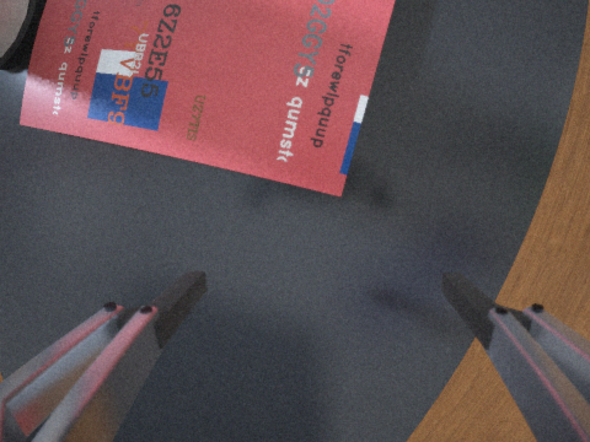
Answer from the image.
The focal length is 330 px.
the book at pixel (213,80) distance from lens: 0.167 metres
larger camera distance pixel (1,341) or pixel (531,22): pixel (1,341)
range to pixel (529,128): 0.179 metres
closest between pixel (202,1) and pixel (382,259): pixel (202,1)
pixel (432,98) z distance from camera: 0.181 metres
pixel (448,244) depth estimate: 0.205 metres
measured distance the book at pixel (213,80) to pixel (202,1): 0.050 metres
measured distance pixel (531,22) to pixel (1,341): 0.610 metres
